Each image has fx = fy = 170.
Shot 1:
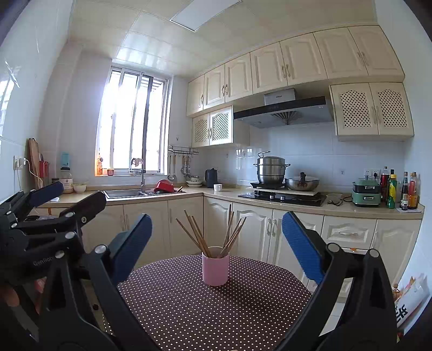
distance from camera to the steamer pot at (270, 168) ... 1.5 meters
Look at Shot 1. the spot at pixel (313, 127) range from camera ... 1.5 meters
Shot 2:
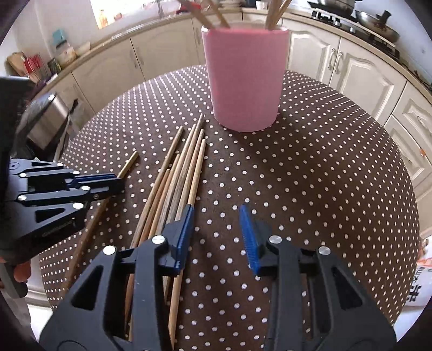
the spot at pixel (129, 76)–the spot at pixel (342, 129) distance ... 1.2 meters
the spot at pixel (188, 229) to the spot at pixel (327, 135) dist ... 0.2 meters
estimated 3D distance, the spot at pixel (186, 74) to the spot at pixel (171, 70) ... 0.9 meters
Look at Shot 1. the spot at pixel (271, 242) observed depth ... 1.2 meters
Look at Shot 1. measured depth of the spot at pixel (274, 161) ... 1.5 meters
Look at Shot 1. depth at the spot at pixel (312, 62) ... 1.0 meters
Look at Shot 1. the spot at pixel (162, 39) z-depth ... 1.3 meters
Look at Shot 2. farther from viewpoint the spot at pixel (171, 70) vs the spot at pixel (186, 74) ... The spot at pixel (171, 70)
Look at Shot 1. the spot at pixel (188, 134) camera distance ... 2.3 meters
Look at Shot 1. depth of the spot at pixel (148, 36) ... 1.2 meters
